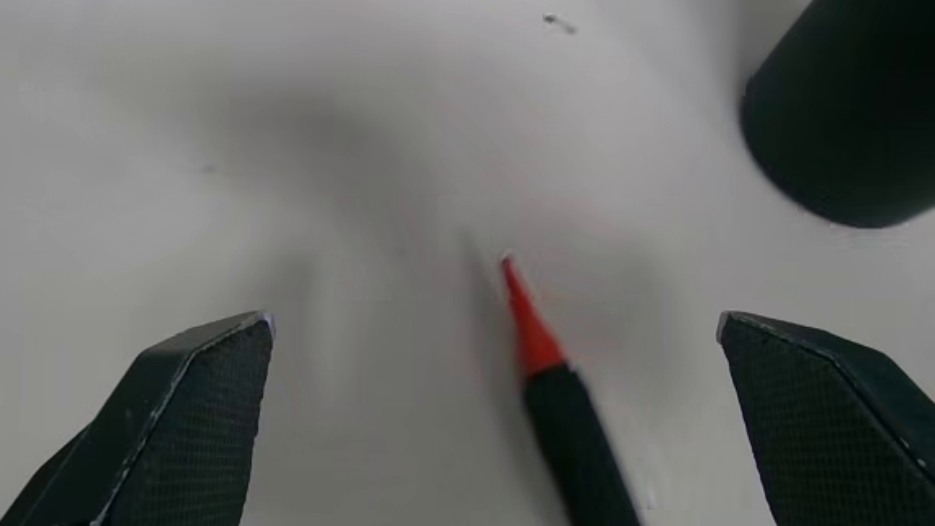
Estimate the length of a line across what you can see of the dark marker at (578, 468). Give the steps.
Actual size ~ 1.4 cm
Opposite edges: (552, 479), (613, 455)
Size in the image = sqrt((613 - 552)**2 + (479 - 455)**2) = 66 px
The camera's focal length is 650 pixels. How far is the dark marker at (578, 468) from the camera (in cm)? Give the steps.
Depth = focal length * actual size / size in the image = 650 * 1.4 / 66 = 13.8 cm
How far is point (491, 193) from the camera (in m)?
0.160
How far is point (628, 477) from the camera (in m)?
0.138
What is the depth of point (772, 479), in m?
0.086
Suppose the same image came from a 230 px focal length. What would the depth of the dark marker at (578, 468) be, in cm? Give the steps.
Depth = focal length * actual size / size in the image = 230 * 1.4 / 66 = 4.9 cm
